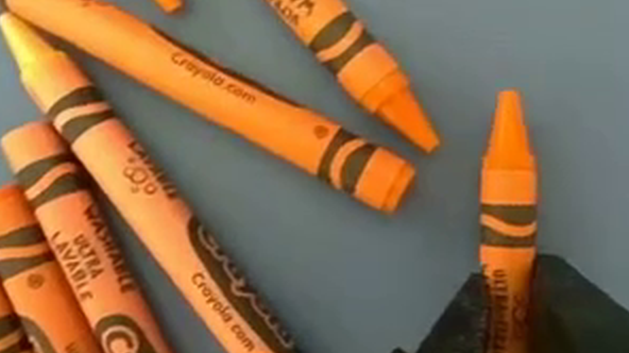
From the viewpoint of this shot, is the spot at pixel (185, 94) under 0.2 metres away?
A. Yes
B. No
A.
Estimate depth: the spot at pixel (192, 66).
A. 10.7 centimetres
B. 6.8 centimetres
A.
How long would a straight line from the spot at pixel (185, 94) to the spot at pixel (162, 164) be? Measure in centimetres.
1.4 centimetres
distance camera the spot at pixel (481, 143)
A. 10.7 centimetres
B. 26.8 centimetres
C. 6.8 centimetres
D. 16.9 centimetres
A.
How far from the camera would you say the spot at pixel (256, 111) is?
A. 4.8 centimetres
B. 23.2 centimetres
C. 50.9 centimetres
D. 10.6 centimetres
D.
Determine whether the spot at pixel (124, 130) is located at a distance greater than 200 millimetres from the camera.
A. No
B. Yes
A.
